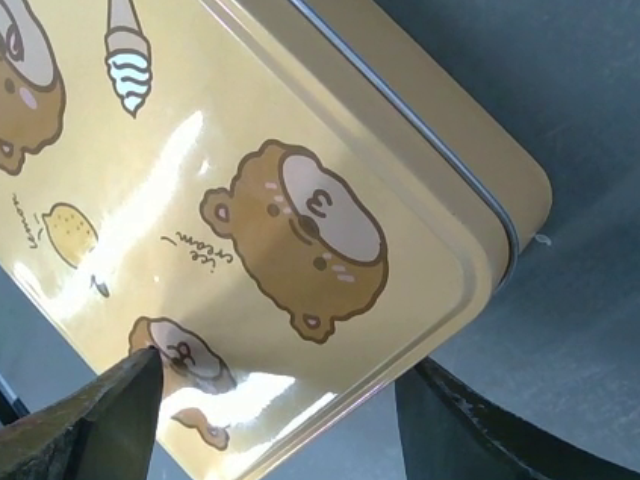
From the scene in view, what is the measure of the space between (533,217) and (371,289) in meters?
0.04

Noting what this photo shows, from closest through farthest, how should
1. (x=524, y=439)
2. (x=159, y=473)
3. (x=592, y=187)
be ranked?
1. (x=524, y=439)
2. (x=592, y=187)
3. (x=159, y=473)

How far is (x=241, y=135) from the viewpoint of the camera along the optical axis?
0.11 m

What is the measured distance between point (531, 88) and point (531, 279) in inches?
1.80

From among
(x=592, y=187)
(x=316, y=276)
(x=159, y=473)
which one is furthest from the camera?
(x=159, y=473)

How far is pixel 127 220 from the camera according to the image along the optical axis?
0.14 m

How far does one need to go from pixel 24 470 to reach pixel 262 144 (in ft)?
0.22

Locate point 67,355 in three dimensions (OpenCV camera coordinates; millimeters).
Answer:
(-124, 56, 282)

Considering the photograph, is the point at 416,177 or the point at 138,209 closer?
the point at 416,177

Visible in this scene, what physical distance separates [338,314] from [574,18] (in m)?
0.08

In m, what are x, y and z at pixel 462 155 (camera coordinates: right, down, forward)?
(0.026, -0.015, 0.110)

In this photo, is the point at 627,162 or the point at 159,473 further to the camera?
the point at 159,473

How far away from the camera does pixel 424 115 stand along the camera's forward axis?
0.361 feet

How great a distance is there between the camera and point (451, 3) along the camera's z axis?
0.14 m

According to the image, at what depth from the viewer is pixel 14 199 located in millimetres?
157

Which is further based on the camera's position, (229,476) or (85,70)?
(229,476)

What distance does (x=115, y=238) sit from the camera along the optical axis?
0.463ft

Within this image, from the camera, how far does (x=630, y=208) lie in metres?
0.13

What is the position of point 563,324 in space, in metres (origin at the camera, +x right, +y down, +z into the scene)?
(0.060, 0.021, 0.149)

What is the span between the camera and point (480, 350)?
0.534 ft

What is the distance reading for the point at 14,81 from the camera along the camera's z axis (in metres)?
0.14

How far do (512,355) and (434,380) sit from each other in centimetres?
4.9
